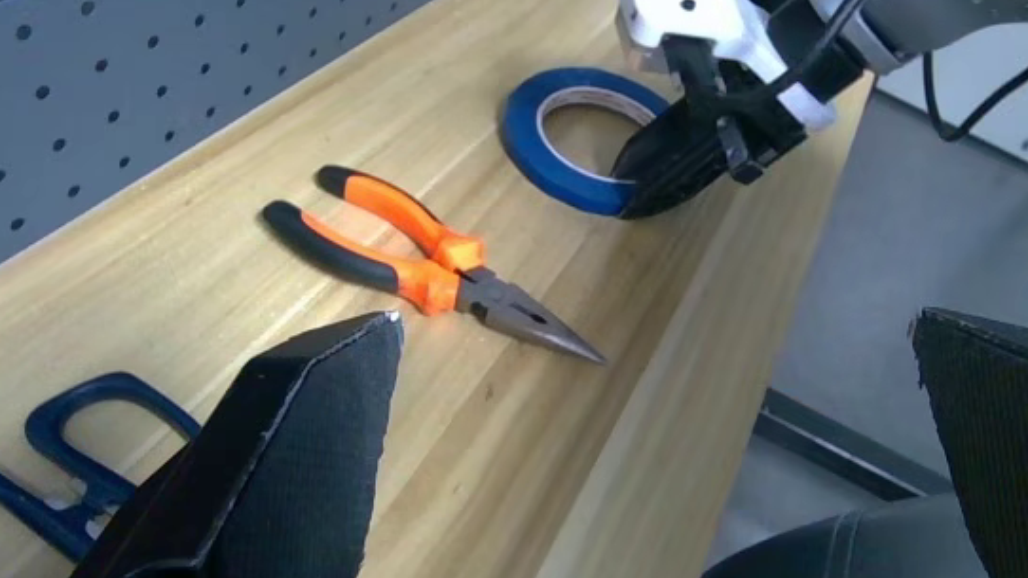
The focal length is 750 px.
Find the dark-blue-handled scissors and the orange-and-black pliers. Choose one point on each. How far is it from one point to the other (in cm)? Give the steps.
Dark-blue-handled scissors: at (69, 527), depth ≈ 22.0 cm
Orange-and-black pliers: at (452, 281), depth ≈ 31.4 cm
Gap across the image ≈ 12.2 cm
Depth gap = 31.4 − 22.0 = 9.4 cm
Total distance = √(gap across the image² + depth gap²) = √(12.2² + 9.4²) = 15.4 cm
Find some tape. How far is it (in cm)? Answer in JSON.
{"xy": [541, 95], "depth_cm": 42.1}
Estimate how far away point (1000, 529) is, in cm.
8.1
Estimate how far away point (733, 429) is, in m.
0.313
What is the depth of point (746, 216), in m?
0.409
